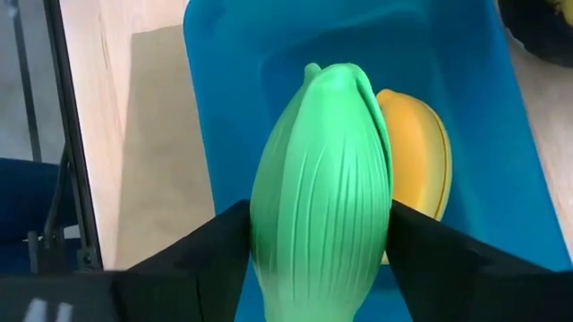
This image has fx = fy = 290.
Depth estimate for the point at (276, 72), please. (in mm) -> ~199 mm
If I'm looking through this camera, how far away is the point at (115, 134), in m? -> ~0.252 m
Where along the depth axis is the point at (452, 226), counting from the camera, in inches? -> ~6.3 in
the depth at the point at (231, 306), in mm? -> ~81 mm
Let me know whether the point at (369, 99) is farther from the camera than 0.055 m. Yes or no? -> yes
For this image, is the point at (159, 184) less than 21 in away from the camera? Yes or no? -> yes
